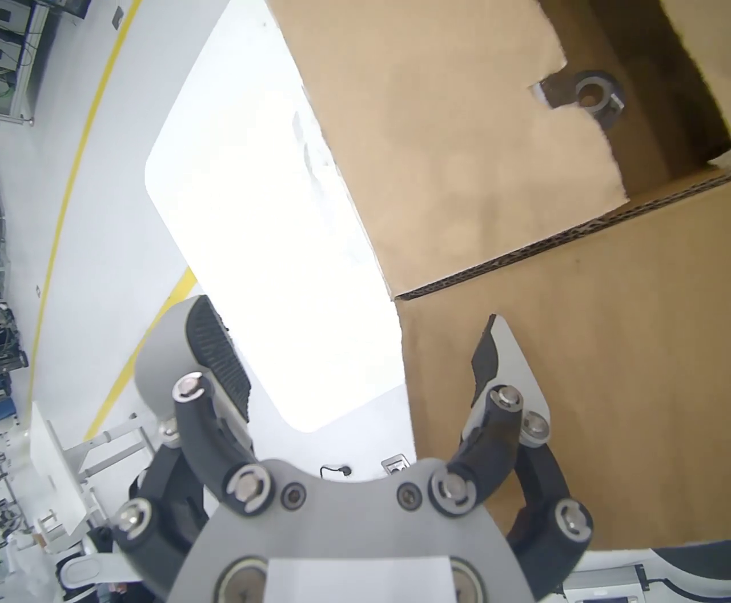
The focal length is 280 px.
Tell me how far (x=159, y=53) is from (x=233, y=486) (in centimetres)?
204.2

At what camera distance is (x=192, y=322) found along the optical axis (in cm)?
9.0

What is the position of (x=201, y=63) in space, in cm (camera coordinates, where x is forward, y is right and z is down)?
(40.5, -24.4, -38.3)

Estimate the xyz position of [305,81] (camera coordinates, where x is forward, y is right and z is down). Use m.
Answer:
(0.168, -0.032, -0.142)

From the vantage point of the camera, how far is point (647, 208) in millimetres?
108

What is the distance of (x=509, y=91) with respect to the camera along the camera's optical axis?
11.9 centimetres

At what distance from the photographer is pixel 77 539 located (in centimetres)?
203.2

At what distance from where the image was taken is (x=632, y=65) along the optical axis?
0.648 feet

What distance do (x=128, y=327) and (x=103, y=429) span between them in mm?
1344

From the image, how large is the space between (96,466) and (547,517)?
2.576 meters

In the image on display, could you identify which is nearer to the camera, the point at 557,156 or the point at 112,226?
the point at 557,156

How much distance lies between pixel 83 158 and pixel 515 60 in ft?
8.936

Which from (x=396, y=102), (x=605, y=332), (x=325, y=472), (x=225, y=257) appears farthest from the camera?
(x=325, y=472)

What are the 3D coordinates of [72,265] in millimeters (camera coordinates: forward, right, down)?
(2084, -2313, -313)

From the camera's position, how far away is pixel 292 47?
16.9cm

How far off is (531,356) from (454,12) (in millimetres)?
173

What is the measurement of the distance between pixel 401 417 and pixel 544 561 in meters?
1.046

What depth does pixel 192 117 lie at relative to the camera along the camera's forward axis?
43.2cm

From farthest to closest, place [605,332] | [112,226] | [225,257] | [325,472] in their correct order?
1. [112,226]
2. [325,472]
3. [225,257]
4. [605,332]

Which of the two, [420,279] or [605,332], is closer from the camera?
[605,332]

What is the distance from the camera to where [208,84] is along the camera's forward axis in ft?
1.330

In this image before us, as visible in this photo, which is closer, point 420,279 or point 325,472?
point 420,279

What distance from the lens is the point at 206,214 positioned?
1.487ft
